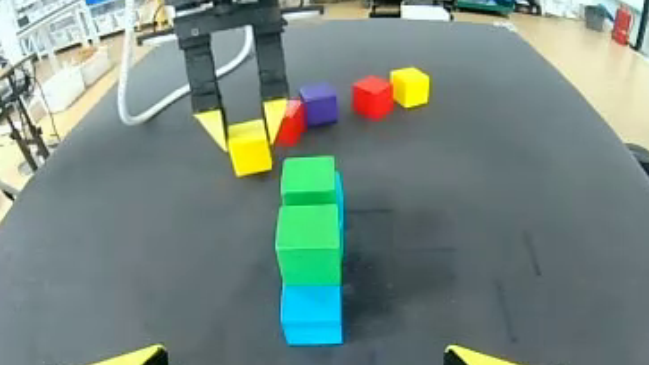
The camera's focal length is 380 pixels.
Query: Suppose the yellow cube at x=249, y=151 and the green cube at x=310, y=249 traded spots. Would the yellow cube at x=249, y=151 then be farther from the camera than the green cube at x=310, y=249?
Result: No.
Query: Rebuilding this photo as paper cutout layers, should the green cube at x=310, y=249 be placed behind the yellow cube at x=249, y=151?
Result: No.
